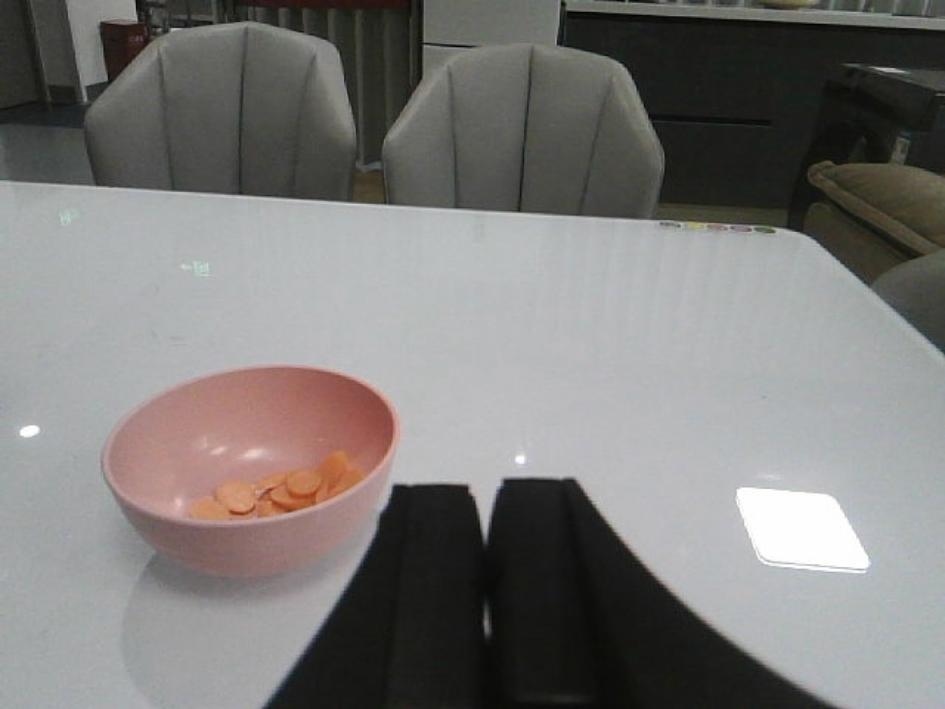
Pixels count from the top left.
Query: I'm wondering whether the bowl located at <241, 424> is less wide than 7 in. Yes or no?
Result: Yes
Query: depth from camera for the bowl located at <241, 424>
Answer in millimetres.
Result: 408 mm
